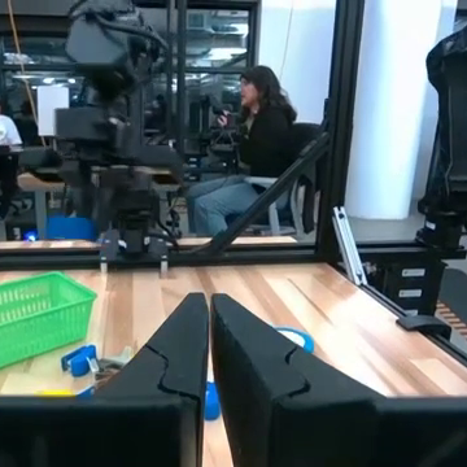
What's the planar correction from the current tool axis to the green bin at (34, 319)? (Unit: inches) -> 6.3 inches left and 7.2 inches down.
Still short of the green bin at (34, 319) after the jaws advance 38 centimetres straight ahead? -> No.
